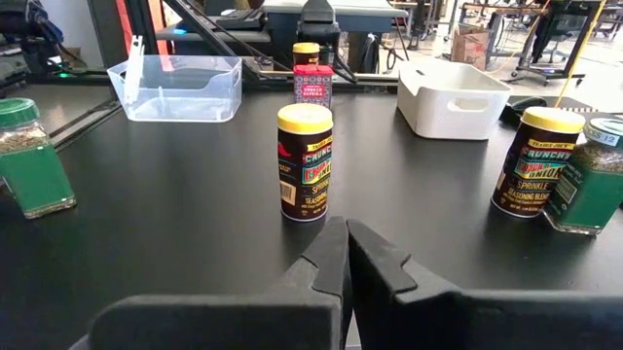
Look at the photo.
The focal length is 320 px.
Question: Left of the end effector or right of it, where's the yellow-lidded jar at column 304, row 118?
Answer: left

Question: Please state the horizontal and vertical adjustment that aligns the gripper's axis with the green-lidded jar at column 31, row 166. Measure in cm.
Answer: 28.1 cm left, 3.9 cm down

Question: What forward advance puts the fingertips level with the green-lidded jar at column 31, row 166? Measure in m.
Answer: 0.185 m

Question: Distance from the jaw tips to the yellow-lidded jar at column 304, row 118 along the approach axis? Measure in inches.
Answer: 7.1 in

